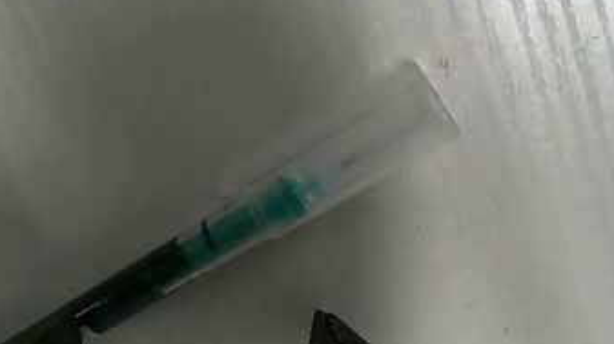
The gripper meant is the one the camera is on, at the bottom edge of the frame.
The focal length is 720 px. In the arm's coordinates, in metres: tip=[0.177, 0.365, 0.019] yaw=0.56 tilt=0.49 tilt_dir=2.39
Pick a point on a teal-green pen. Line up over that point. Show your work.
Teal-green pen: pixel (261, 213)
Where the gripper would land: (199, 316)
Gap right in the picture ~ 0.013 m
Gap up in the picture ~ 0.026 m
Picture right, in the arm's axes = (cos(yaw), sin(yaw)) = (cos(0.56), sin(0.56)) = (0.847, 0.531)
Picture up, in the arm's axes = (-sin(yaw), cos(yaw)) = (-0.531, 0.847)
Move = gap right * picture right + gap up * picture up = 0.013 * (0.847, 0.531) + 0.026 * (-0.531, 0.847) = (-0.003, 0.029) m
New position = tip + move = (0.177, 0.365) + (-0.003, 0.029) = (0.174, 0.394) m
Length of the move = sqrt((-0.003)**2 + 0.029**2) = 0.029 m
Lined up already (within 0.02 m)? 0.029 >= 0.02, so no
